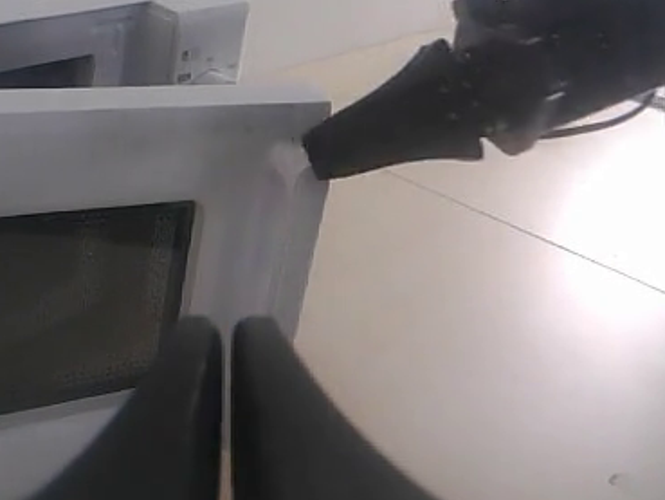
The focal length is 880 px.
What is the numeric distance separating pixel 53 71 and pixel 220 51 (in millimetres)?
130

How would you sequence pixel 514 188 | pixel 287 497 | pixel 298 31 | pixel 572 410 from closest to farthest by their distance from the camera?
pixel 287 497 < pixel 572 410 < pixel 514 188 < pixel 298 31

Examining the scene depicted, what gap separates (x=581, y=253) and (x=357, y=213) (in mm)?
236

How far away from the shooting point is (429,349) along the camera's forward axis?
0.753 metres

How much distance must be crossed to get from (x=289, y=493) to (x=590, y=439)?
2.166 ft

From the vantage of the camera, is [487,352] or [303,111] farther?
[487,352]

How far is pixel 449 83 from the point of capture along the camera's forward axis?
381mm

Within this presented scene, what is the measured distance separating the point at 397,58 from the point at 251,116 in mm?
1065

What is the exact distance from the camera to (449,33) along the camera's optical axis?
5.524ft

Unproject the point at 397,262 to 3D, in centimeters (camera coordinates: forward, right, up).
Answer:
(87.0, 6.2, -1.2)

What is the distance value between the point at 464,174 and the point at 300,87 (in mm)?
647

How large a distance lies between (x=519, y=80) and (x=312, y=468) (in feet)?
1.052

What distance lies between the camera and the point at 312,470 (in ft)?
0.260

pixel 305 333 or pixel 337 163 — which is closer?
pixel 337 163

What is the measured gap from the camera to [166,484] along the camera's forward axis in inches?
2.94

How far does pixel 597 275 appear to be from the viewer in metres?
0.930

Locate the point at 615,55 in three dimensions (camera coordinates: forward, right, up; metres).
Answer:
(0.385, 0.118, 0.082)

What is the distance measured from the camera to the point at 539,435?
68.5 centimetres

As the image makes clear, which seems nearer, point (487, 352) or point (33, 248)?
point (33, 248)

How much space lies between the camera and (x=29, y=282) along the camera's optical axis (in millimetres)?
429

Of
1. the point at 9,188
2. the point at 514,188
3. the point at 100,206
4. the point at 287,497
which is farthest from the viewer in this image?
the point at 514,188

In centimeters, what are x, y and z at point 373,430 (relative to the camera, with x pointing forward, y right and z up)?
(64.7, 2.8, -12.7)

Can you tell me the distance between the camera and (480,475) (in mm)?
633
